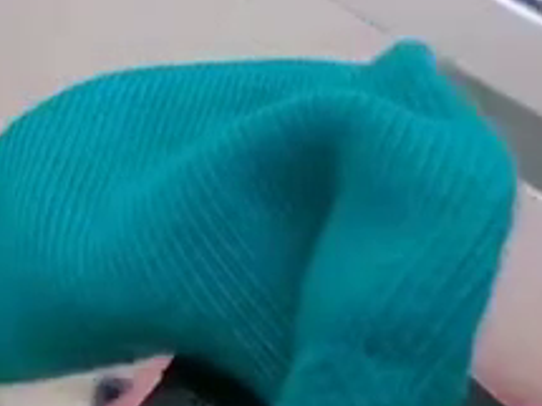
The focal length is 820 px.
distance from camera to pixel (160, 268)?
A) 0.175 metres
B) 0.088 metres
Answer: B
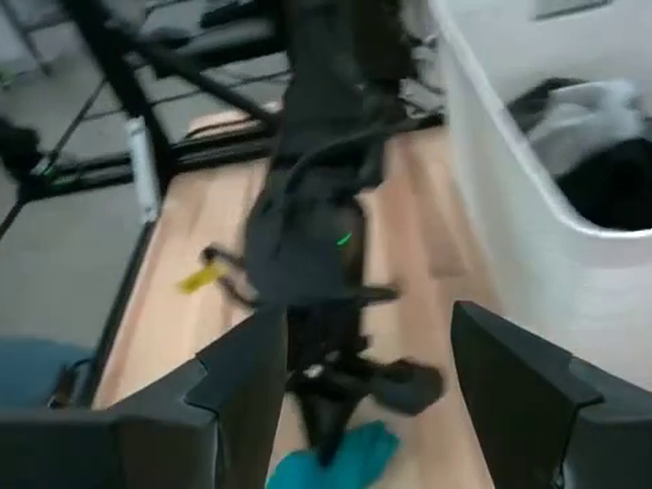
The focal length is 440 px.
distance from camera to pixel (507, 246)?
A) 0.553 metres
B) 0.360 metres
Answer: B
